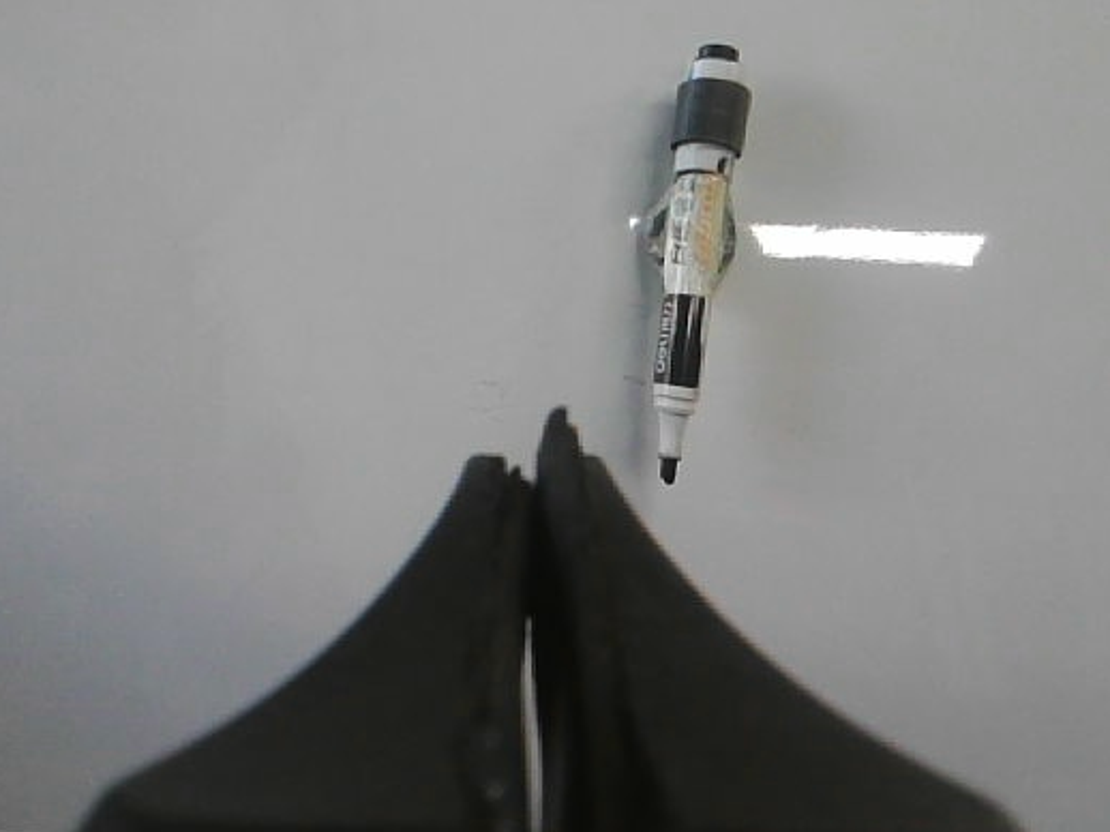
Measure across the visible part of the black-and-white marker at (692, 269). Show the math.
Real span ≈ 13.9 cm
Edge pixels: (667, 481), (719, 46)
Span in the image = √((719 − 667)² + (481 − 46)²) = 438 px
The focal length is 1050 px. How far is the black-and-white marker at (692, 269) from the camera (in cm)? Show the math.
Depth = focal length × real span ÷ span in the image = 1050 × 13.9 ÷ 438 = 33.3 cm
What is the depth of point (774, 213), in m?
0.353
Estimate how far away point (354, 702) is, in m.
0.069
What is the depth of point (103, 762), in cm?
36.1
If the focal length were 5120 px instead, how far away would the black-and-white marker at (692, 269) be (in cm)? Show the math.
Depth = focal length × real span ÷ span in the image = 5120 × 13.9 ÷ 438 = 162.5 cm
